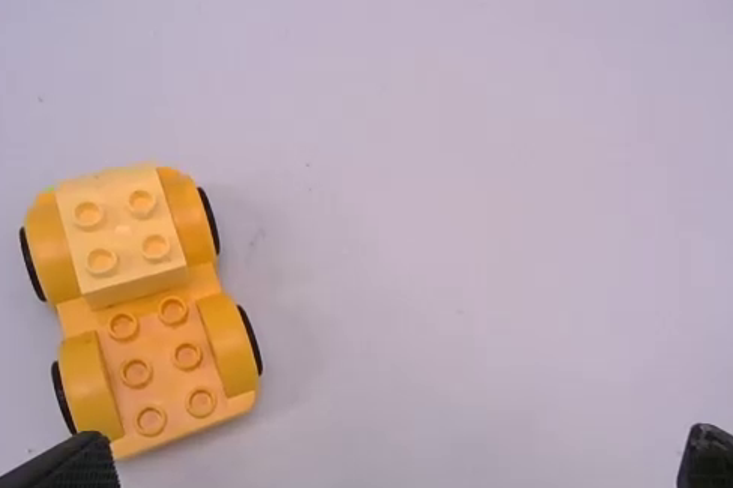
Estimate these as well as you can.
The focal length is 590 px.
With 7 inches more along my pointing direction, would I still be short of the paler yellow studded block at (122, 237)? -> No.
